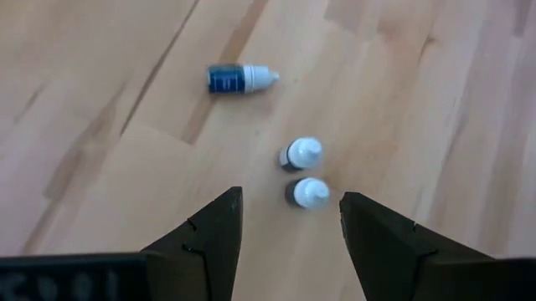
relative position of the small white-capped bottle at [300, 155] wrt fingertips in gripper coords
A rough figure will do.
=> Along the gripper's own axes, the small white-capped bottle at [300, 155] is offset from the fingertips by 1 centimeter to the right, 0 centimeters up and 5 centimeters forward.
